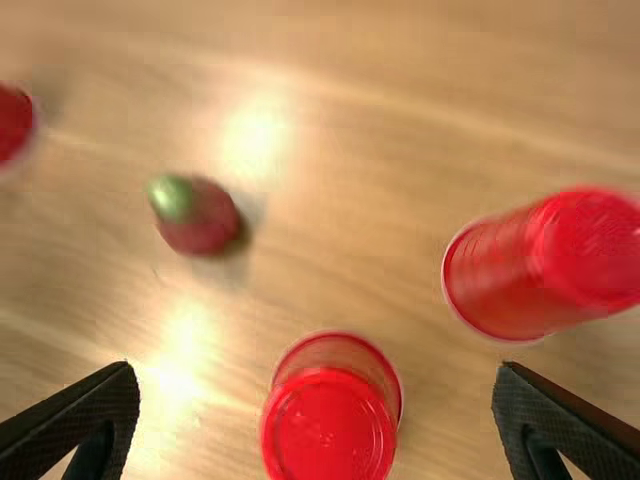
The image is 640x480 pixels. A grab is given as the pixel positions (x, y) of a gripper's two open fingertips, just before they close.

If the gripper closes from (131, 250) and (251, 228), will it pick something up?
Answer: No

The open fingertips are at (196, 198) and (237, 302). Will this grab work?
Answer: No

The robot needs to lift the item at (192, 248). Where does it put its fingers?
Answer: [[127, 224], [247, 194]]

